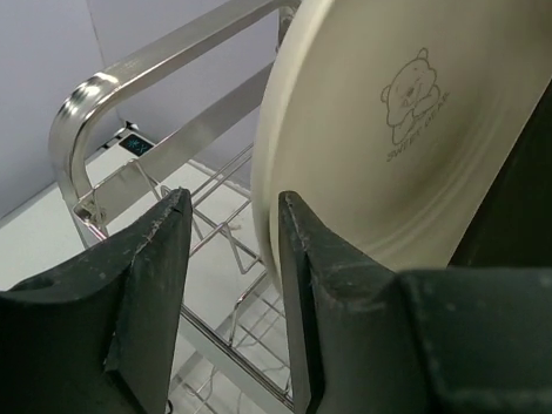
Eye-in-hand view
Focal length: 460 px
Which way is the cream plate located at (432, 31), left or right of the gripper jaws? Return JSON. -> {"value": "right"}
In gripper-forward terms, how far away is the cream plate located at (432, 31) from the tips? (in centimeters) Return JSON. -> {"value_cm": 9.1}
